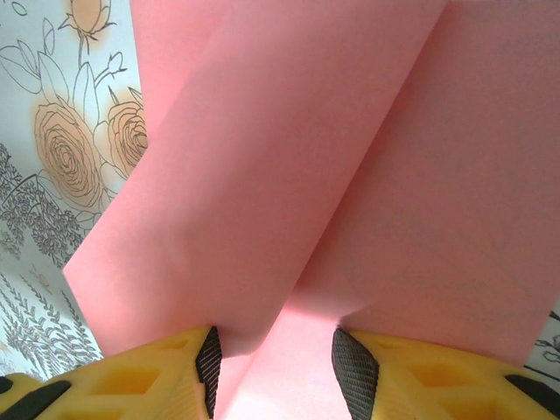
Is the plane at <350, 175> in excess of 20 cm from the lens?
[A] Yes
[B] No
[B]
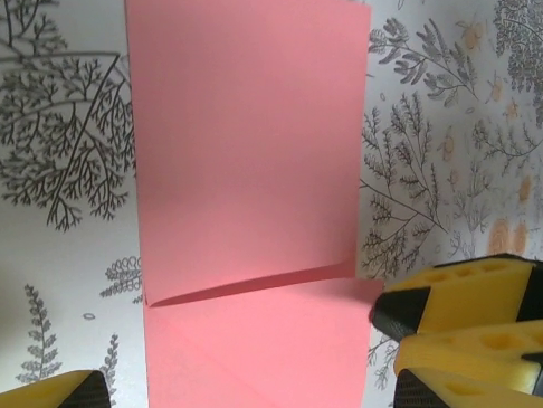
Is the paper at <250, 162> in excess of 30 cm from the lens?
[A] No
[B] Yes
[A]
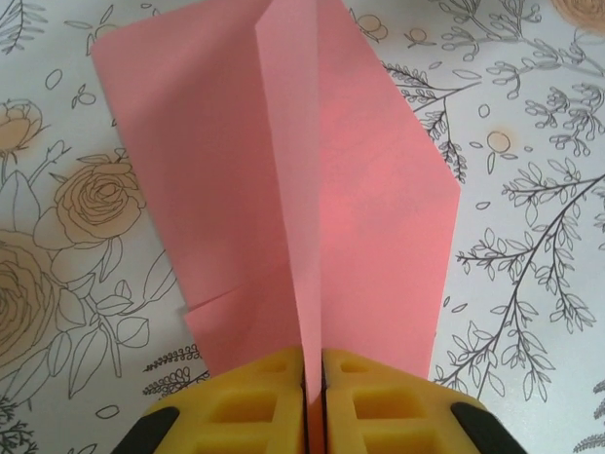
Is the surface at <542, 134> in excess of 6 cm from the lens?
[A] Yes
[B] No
[A]
